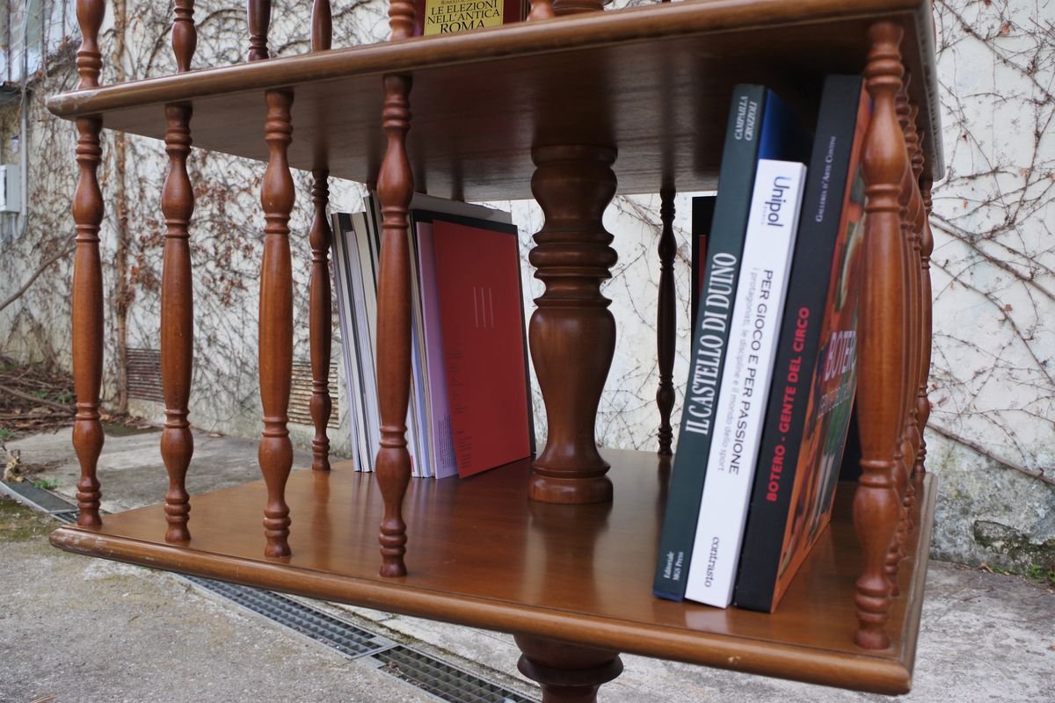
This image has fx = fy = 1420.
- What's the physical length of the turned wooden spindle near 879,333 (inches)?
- 12.9 inches
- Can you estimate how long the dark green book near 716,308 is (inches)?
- 11.3 inches
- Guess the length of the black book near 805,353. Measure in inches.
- 11.6 inches
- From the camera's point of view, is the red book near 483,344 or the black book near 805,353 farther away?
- the red book
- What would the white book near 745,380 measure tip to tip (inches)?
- 9.7 inches
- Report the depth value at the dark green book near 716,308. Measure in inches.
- 31.0 inches
